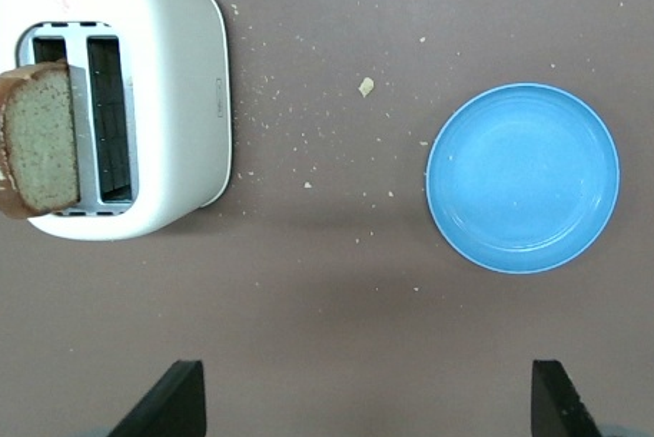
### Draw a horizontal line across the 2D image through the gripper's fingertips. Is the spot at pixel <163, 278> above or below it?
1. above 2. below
1

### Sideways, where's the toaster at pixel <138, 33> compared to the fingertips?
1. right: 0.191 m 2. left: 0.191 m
2

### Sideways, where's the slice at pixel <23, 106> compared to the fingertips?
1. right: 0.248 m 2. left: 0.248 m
2

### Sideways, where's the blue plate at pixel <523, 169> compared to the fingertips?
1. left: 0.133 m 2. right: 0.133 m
2

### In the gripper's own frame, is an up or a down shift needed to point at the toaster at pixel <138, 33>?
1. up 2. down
1

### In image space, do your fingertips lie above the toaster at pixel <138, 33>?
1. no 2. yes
1

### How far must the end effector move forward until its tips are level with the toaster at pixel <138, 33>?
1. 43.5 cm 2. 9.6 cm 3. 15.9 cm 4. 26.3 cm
4

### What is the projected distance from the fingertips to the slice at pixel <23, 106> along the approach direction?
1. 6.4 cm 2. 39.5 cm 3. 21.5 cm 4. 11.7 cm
3

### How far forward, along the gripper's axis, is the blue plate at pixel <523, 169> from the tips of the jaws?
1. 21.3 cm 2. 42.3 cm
2

